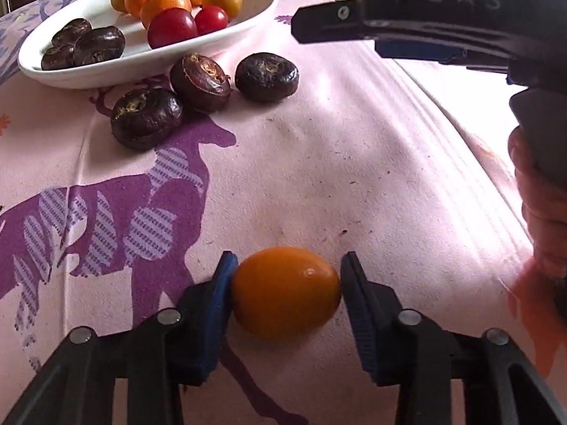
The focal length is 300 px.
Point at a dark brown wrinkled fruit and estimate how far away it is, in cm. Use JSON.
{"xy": [146, 118], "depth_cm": 15.0}
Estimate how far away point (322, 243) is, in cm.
13.8
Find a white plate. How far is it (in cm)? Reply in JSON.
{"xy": [140, 60], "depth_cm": 15.7}
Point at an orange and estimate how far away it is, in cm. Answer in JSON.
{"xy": [285, 289], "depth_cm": 9.9}
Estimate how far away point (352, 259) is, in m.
0.112
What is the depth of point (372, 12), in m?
0.072
